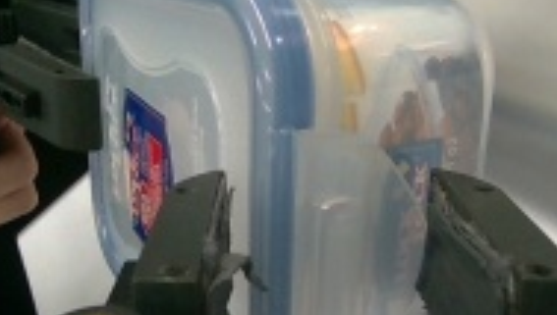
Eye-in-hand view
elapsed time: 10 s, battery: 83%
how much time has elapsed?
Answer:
10 seconds
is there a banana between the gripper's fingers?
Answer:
no, there's no banana between the fingers.
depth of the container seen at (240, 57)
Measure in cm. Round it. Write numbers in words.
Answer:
ten centimetres
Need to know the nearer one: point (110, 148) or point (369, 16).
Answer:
point (369, 16)
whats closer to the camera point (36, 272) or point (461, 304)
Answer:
point (461, 304)
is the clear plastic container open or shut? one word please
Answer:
shut
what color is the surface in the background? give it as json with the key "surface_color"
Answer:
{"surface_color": "white"}
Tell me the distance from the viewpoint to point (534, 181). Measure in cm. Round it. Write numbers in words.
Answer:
thirty centimetres
